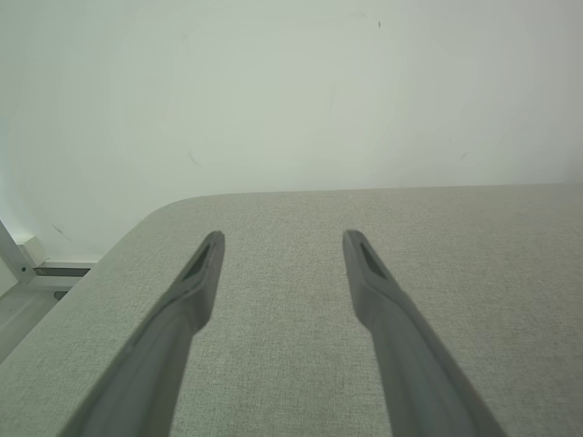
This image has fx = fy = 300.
Q1. depth of point <272, 196>
In millimeters, please. Return JSON.
A1. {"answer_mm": 498}

Q2. Would you say point <166, 44> or point <380, 405> is farther from the camera? Return JSON.
A2. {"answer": "point <166, 44>"}

Q3. What's the distance to point <158, 51> from the camera position? In millimeters, please. Return JSON.
A3. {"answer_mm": 597}

